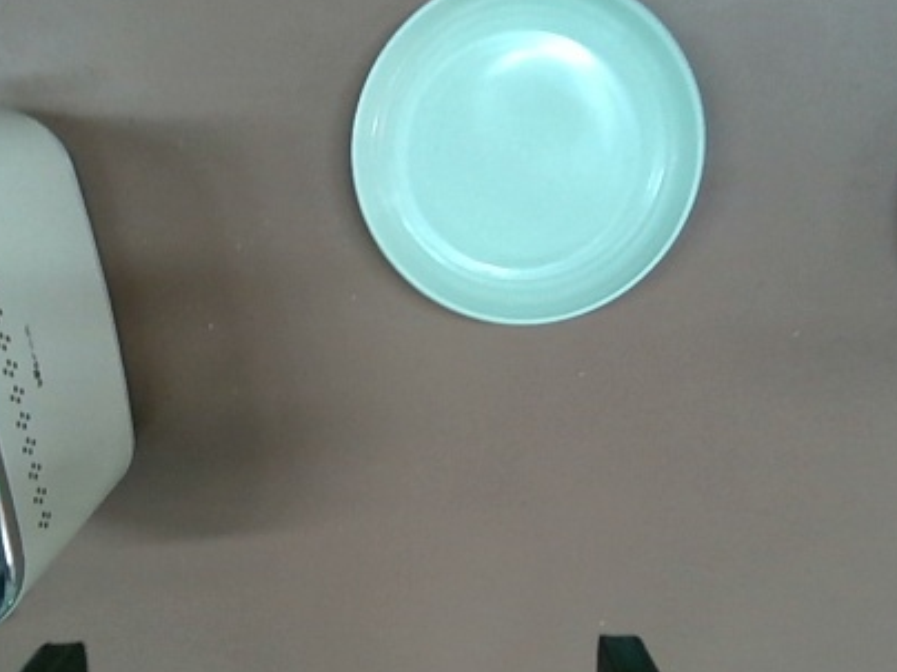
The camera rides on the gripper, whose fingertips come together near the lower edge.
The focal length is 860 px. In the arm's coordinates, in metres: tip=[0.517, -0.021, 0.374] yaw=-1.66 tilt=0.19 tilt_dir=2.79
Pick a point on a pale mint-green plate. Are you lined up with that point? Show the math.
Pale mint-green plate: at (531, 136)
Going straight down, the gripper lands at: (415, 272)
Offset right in the image ≈ 0.069 m
Offset up in the image ≈ 0.078 m
Image right, in the arm's axes = (cos(yaw), sin(yaw)) = (cos(-1.66), sin(-1.66)) = (-0.089, -0.996)
Image up, in the arm's axes = (-sin(yaw), cos(yaw)) = (0.996, -0.089)
Move = offset right × image right + offset up × image up = 0.069 × (-0.089, -0.996) + 0.078 × (0.996, -0.089) = (0.072, -0.076) m
Goal = tip + move = (0.517, -0.021) + (0.072, -0.076) = (0.589, -0.097) m
Length of the move = √(0.072² + (-0.076)²) = 0.105 m
Lined up (within 0.02 m)? 0.105 ≥ 0.02, so no
